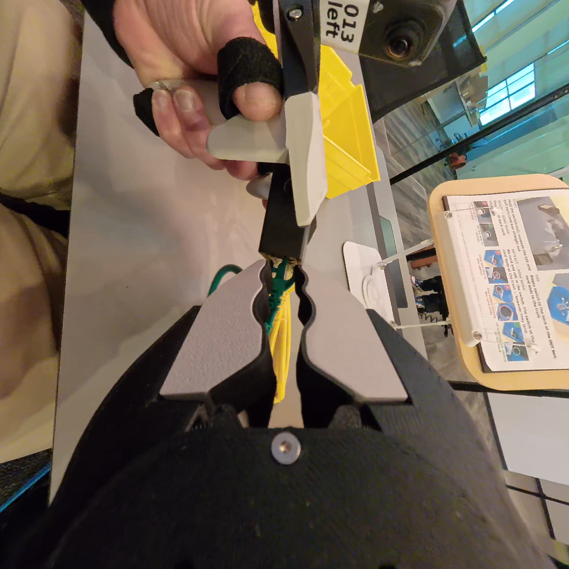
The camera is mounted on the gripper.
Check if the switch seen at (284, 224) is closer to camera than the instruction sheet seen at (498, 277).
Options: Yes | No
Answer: Yes
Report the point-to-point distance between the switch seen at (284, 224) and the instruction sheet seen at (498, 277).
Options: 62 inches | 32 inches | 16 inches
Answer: 16 inches
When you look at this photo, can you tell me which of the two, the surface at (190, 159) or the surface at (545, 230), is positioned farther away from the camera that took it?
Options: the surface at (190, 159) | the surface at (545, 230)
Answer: the surface at (545, 230)
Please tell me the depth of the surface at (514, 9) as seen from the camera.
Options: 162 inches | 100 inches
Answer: 162 inches
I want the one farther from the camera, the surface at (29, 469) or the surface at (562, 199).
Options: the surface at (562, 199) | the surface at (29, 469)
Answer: the surface at (29, 469)
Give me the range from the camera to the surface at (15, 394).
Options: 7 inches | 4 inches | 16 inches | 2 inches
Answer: 7 inches
